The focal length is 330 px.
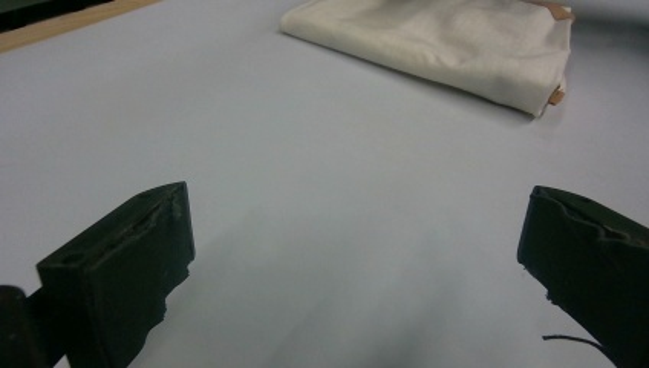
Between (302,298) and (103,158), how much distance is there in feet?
0.472

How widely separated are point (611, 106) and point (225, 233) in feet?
0.894

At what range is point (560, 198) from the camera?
0.077 metres

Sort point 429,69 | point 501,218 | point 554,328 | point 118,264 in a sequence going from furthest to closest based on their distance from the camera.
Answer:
point 429,69 > point 501,218 > point 554,328 > point 118,264

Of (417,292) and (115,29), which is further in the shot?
(115,29)

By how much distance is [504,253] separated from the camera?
0.506 feet

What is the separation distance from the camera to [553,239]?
0.077 metres

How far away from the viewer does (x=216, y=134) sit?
20.6 cm

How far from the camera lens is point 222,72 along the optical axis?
252mm

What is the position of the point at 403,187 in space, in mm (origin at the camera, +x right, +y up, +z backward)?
(42, -2, -179)

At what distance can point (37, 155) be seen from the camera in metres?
0.191

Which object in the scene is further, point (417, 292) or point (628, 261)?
point (417, 292)

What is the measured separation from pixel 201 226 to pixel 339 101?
0.407 feet

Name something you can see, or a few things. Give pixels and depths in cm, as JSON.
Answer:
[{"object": "folded cloth", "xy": [452, 42], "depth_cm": 25.6}]

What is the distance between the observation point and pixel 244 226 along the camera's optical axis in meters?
0.162

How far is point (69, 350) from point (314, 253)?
10.3 cm

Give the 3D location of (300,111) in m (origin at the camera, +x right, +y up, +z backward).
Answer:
(-0.016, 0.049, -0.221)

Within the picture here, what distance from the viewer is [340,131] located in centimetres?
20.8
